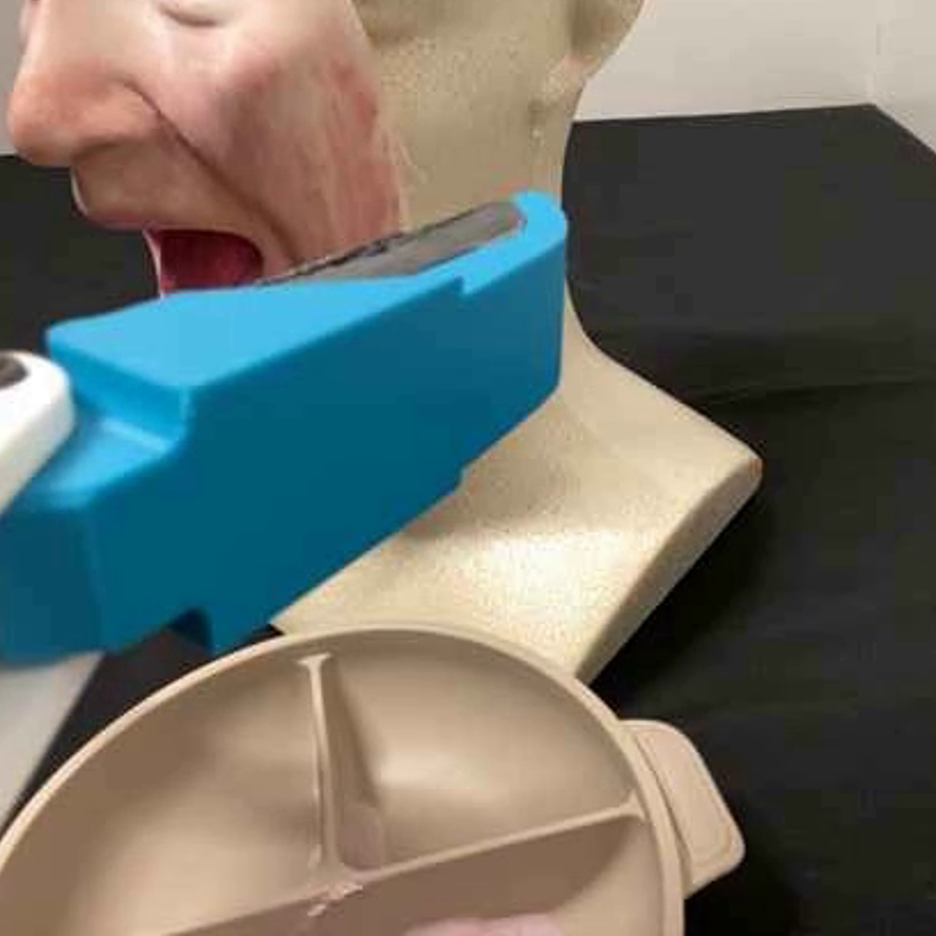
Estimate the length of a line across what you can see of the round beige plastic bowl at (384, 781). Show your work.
True size ≈ 17.9 cm
Edge pixels: (51, 781), (710, 781)
Size in pixels = 710 - 51 = 659 px
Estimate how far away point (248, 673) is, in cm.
31.1
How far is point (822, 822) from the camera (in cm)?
30.9
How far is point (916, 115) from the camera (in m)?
0.83
